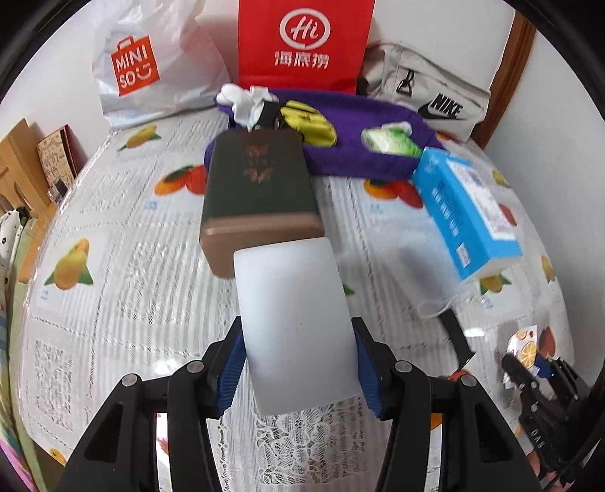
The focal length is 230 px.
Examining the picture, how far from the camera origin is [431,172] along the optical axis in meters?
0.229

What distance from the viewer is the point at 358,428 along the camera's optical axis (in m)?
0.135

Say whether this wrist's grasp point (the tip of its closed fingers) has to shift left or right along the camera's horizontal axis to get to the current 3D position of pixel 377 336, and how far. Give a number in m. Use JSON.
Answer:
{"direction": "right", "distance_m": 0.063}

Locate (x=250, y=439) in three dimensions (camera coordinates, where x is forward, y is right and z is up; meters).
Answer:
(0.124, -0.034, -0.122)

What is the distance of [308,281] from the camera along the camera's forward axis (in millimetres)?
111

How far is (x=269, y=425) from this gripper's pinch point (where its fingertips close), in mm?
80

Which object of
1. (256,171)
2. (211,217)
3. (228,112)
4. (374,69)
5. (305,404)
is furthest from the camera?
(374,69)

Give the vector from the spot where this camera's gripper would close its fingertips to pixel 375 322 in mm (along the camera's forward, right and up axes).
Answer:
(47, 62, -14)

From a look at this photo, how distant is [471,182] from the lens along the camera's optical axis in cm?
20.8

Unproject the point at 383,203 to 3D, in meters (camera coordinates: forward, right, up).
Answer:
(0.247, 0.097, 0.068)

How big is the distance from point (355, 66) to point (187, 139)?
0.325 metres

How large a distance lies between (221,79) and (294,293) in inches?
16.78

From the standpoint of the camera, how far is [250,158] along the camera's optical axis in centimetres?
16.6

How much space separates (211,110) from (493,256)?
18.03 inches

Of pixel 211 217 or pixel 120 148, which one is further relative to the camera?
pixel 120 148

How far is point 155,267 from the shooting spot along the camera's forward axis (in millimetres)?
178

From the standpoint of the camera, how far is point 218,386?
0.218 feet

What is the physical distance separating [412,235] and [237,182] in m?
0.185

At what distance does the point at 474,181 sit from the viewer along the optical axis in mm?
211

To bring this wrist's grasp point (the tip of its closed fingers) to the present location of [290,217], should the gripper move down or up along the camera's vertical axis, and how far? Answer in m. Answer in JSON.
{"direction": "up", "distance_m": 0.062}

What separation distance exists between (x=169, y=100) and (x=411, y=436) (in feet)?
1.508

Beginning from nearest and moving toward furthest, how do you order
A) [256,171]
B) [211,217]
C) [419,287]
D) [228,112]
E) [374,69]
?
[211,217] → [256,171] → [419,287] → [228,112] → [374,69]

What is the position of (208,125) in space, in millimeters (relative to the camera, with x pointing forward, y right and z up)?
(299, -141, 215)

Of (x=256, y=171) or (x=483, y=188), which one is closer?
(x=256, y=171)

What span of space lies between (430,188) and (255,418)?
0.292 meters

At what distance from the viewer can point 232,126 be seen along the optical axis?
0.794 ft
